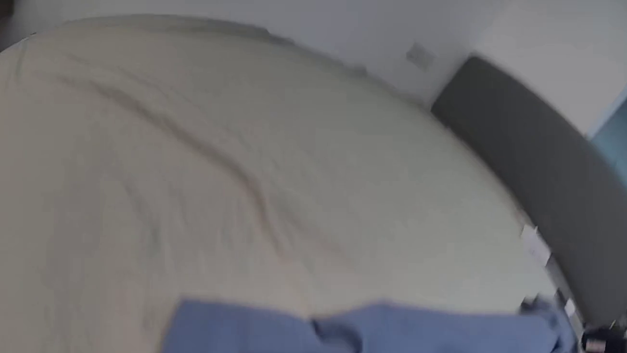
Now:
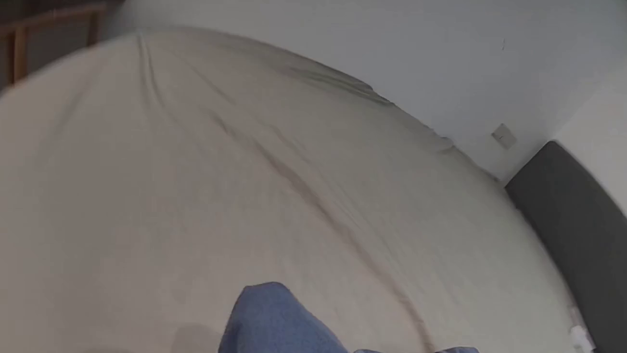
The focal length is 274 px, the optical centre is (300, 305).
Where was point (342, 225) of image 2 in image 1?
[178, 118]
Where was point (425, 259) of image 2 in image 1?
[295, 139]
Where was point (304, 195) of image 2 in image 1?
[138, 105]
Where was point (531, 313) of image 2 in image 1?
[466, 202]
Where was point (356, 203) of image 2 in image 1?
[205, 103]
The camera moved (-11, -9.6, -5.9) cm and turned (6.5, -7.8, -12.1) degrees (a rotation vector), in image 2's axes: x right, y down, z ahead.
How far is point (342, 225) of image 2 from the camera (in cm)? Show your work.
In image 1: (178, 118)
Lens distortion: too large to triangulate
Depth ≈ 33.2 cm
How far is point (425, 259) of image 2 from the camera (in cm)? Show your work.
In image 1: (295, 139)
Lens distortion: too large to triangulate
Depth ≈ 37.8 cm
